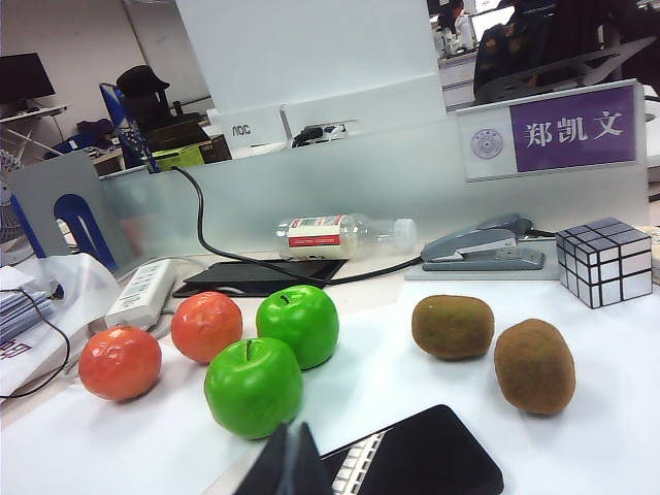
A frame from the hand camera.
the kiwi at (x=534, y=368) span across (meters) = 0.05
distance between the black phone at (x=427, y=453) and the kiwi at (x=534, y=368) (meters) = 0.09
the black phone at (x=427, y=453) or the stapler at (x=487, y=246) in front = black phone
